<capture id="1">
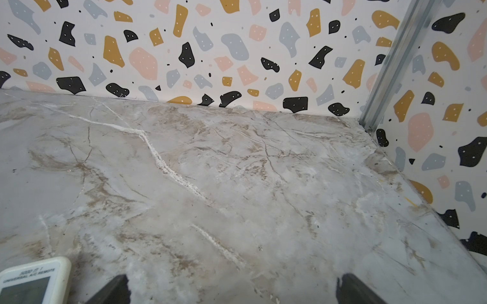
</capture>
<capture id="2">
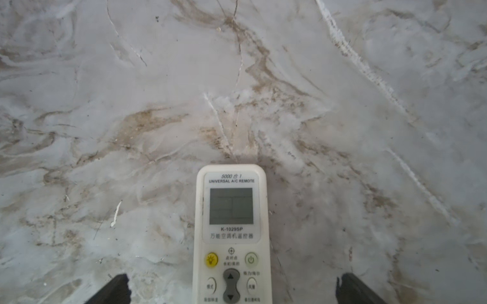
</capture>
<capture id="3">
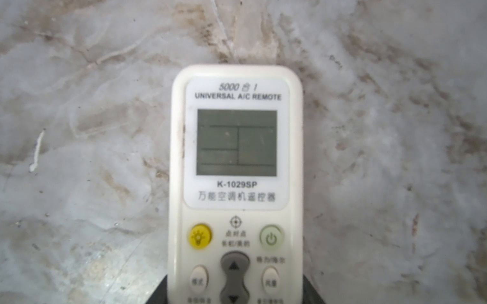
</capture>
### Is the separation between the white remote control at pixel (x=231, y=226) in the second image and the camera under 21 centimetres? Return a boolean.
True

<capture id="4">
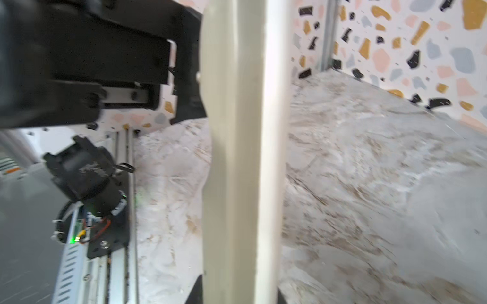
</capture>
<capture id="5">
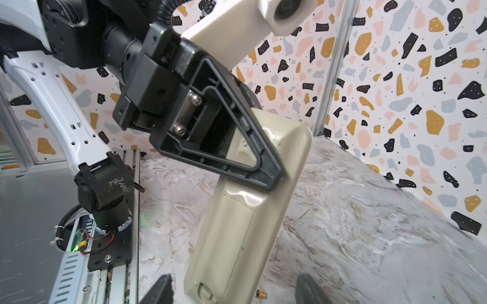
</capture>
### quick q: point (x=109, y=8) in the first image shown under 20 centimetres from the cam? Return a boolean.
False

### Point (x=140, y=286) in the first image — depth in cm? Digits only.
17.5

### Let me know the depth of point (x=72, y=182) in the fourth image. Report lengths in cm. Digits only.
32.5

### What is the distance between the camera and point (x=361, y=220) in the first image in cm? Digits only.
25.9

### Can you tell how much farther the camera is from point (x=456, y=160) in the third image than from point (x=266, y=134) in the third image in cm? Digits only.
2.6

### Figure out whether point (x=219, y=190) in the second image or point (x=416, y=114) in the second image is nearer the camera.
point (x=219, y=190) in the second image

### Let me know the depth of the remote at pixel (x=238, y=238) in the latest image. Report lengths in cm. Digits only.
12.8

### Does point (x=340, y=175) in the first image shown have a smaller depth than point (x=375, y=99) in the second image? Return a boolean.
False

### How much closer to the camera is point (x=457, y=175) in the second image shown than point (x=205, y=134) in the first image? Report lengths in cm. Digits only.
19.4

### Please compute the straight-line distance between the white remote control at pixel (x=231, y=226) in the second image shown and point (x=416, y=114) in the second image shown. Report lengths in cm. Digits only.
17.7

